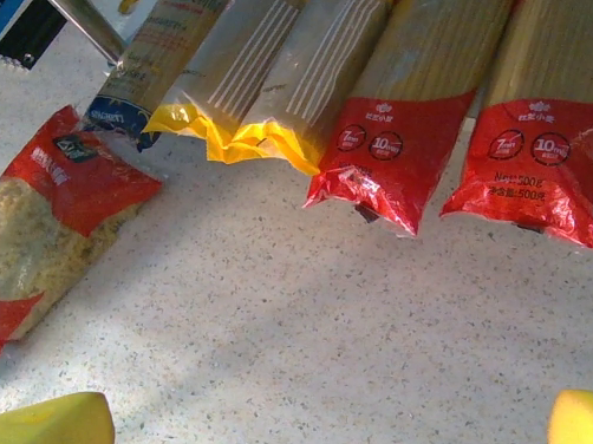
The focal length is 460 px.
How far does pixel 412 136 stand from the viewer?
28.2 cm

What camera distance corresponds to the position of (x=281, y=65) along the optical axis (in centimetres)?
33.5

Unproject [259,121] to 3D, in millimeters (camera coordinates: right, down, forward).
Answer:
(-25, -67, 316)

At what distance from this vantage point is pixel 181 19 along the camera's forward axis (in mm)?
409

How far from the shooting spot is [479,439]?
281 mm

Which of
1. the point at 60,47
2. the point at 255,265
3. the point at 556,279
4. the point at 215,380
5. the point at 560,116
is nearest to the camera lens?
the point at 560,116

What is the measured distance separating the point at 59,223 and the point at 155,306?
117 millimetres

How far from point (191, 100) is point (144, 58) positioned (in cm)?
9.2

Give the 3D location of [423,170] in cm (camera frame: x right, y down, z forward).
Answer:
(7.7, -3.1, 27.7)

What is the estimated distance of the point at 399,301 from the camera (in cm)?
33.6

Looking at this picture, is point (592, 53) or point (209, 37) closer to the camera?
point (592, 53)

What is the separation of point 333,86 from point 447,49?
0.078m

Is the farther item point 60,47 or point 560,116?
point 60,47

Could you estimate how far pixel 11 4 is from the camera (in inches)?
29.00

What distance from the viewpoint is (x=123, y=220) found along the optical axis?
17.78 inches

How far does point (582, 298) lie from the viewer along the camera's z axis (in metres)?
0.295

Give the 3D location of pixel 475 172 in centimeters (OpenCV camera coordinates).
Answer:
(10.2, -2.8, 25.9)

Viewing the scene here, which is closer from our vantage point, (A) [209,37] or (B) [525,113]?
(B) [525,113]

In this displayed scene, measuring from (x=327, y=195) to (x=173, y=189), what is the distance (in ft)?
0.667

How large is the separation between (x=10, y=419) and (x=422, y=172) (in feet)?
0.792

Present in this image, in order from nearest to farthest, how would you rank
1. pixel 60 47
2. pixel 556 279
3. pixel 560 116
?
pixel 560 116, pixel 556 279, pixel 60 47

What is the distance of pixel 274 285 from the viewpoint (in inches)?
14.79

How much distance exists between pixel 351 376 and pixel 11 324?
0.977ft
